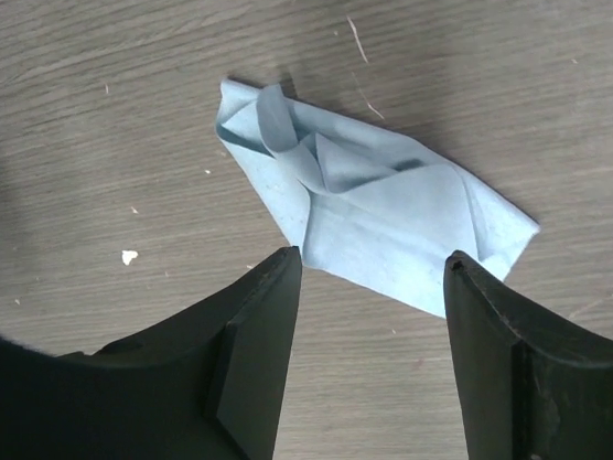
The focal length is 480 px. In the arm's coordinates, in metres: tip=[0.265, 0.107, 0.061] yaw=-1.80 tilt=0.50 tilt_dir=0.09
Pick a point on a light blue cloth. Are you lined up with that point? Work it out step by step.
Light blue cloth: pixel (375, 205)
Going straight down, the gripper lands at: (385, 210)
Error right in the picture: about -0.004 m
Error up in the picture: about 0.002 m
Picture right, in the arm's axes = (cos(yaw), sin(yaw)) = (cos(-1.80), sin(-1.80)) = (-0.227, -0.974)
Picture up, in the arm's axes = (-sin(yaw), cos(yaw)) = (0.974, -0.227)
Move = error right * picture right + error up * picture up = -0.004 * (-0.227, -0.974) + 0.002 * (0.974, -0.227) = (0.003, 0.003) m
Goal = tip + move = (0.265, 0.107) + (0.003, 0.003) = (0.268, 0.110) m
Distance to move = sqrt(0.003^2 + 0.003^2) = 0.004 m
Lined up (within 0.02 m)? 0.004 < 0.02, so yes
